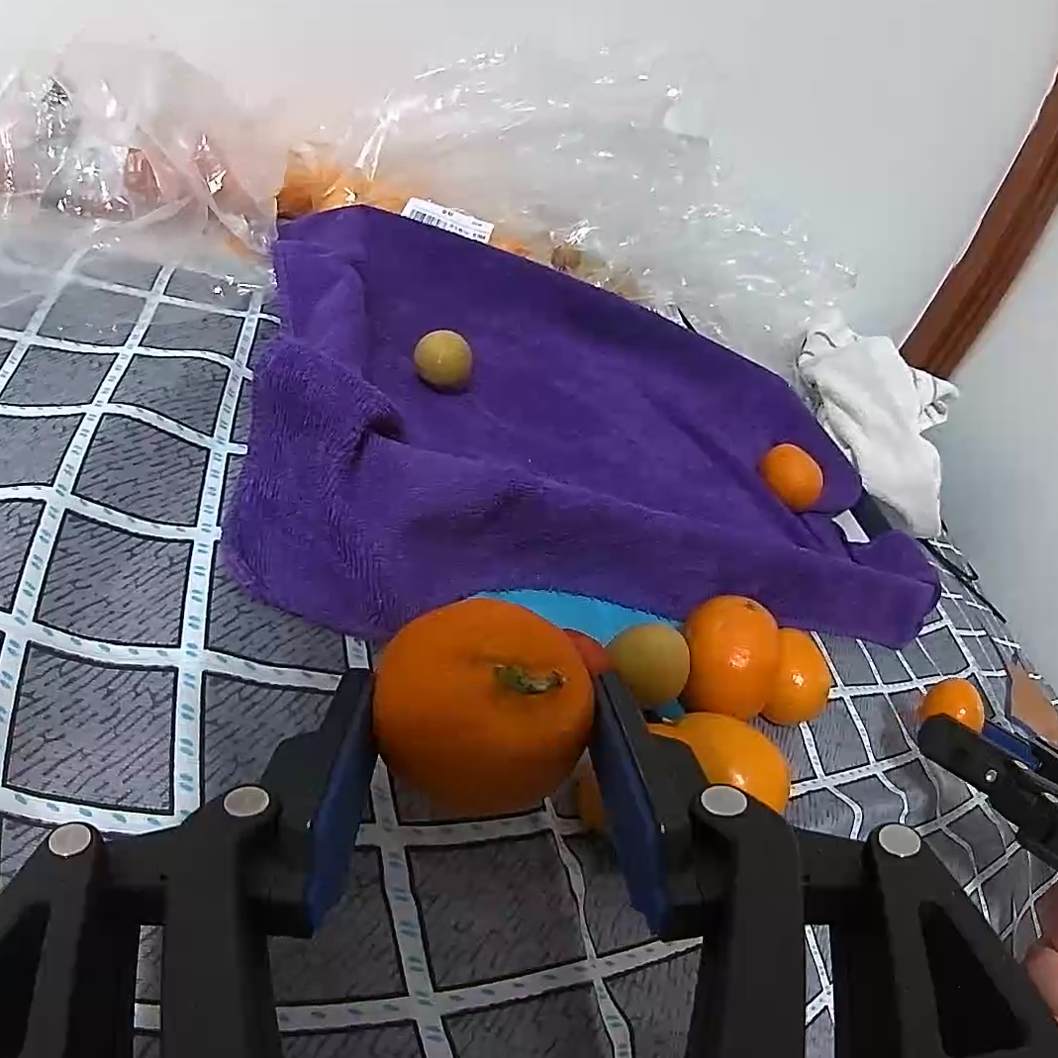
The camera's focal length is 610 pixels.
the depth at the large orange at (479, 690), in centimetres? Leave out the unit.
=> 10
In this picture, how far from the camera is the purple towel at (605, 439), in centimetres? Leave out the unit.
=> 28
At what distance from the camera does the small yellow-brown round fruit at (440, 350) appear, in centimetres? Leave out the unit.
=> 23
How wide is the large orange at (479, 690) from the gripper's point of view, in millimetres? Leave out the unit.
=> 39
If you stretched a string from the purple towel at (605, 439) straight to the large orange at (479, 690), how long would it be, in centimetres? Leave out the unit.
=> 20
